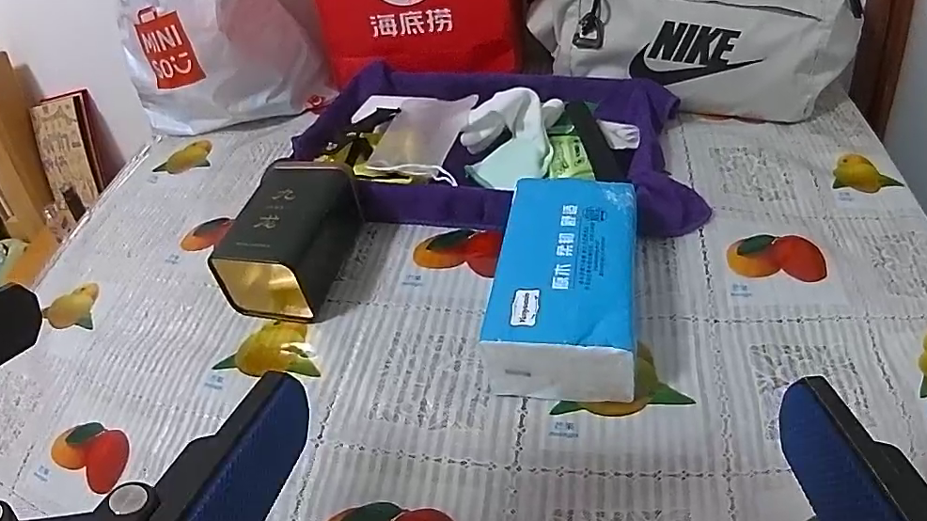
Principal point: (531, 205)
What are the camera-frame x, y, z coordinates of the blue tissue pack, in inches? The axes are x forward, y right, z up.
(12.6, 0.3, -2.5)
